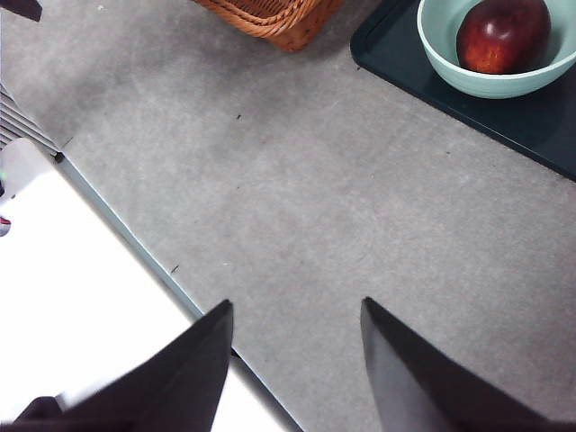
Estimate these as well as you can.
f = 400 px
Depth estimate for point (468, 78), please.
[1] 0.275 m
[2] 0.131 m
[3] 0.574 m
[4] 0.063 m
1
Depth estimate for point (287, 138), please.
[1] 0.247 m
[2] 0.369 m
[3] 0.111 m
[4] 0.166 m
2
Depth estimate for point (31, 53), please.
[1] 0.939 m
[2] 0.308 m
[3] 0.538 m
3
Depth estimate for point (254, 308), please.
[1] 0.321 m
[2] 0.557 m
1
